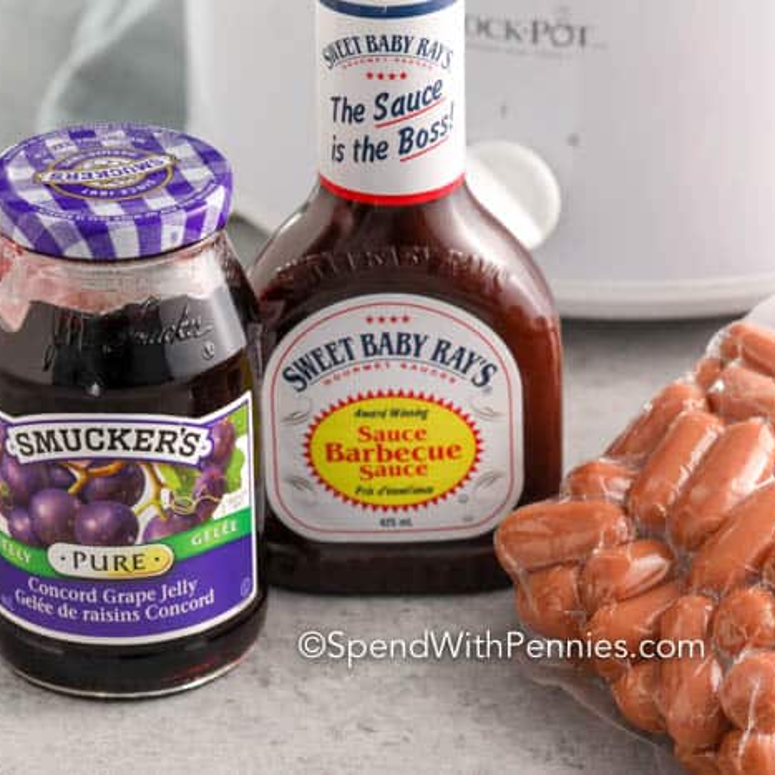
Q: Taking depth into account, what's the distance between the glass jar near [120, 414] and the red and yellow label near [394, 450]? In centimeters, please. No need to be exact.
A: 10 cm
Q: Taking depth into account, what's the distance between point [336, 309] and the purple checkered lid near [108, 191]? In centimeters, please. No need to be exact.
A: 9 cm
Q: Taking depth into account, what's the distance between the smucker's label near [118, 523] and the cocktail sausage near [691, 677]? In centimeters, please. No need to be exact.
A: 15 cm
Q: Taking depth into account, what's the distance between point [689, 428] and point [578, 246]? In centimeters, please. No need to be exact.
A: 13 cm
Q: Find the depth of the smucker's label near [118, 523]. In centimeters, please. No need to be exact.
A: 82 cm
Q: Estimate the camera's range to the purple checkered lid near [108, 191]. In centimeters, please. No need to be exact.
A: 80 cm
